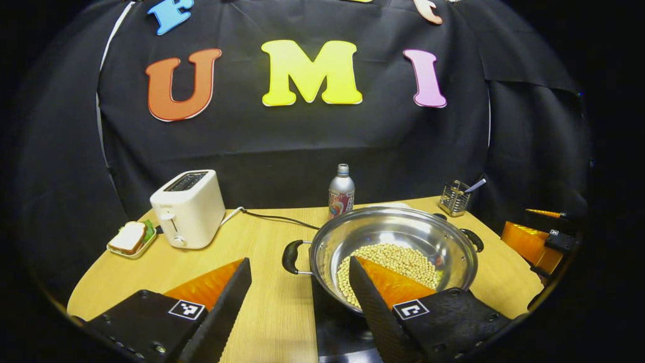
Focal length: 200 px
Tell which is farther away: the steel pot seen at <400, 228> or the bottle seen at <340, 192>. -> the bottle
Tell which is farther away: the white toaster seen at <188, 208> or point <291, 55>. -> point <291, 55>
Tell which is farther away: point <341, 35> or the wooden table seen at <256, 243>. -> point <341, 35>
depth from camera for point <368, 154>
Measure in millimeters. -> 696mm
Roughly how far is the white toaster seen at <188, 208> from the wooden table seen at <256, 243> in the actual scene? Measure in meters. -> 0.189m
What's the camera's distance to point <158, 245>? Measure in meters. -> 0.366m
